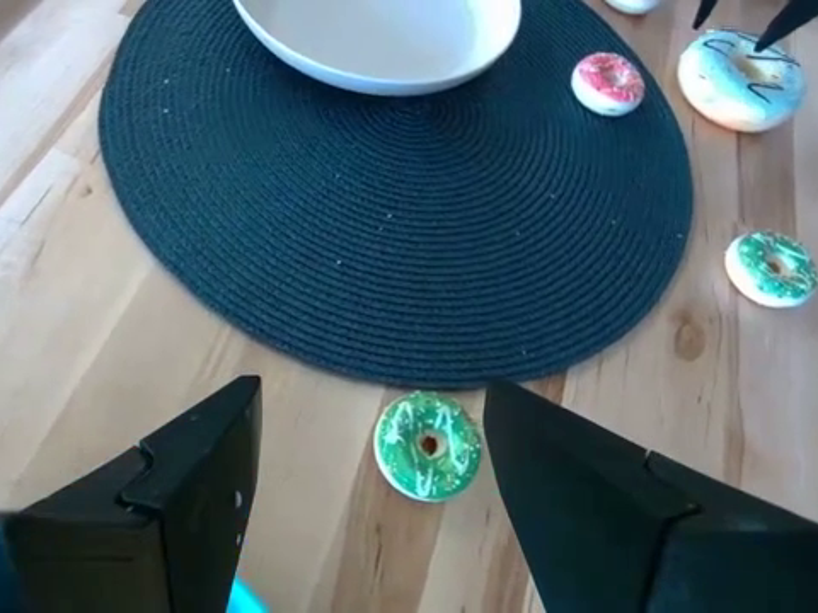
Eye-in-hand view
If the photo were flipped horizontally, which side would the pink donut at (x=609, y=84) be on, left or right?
Left

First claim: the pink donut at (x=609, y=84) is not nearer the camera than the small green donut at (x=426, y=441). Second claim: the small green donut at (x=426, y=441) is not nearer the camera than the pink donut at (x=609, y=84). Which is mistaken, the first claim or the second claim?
The second claim

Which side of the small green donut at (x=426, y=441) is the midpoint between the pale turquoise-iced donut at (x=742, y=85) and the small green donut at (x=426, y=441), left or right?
Right

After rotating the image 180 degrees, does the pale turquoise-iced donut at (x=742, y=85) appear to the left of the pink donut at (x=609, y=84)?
Yes

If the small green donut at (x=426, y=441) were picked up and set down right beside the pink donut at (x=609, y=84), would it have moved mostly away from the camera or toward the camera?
Away from the camera

